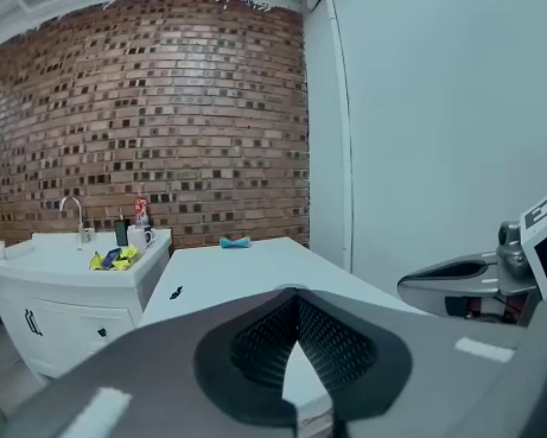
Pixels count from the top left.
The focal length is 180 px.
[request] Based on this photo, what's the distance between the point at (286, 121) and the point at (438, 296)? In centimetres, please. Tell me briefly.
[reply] The distance of the point at (286, 121) from the point at (438, 296) is about 112.6 cm.
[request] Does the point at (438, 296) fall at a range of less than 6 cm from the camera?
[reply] No
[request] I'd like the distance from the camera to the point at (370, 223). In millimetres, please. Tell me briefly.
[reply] The camera sees the point at (370, 223) at a depth of 662 mm.
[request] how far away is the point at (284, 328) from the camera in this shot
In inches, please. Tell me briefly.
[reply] The camera is separated from the point at (284, 328) by 3.6 in.
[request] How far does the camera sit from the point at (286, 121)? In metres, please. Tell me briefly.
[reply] From the lens, the point at (286, 121) is about 1.012 m away.
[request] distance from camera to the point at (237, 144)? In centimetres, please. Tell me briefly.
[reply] The distance between the lens and the point at (237, 144) is 95.6 cm.
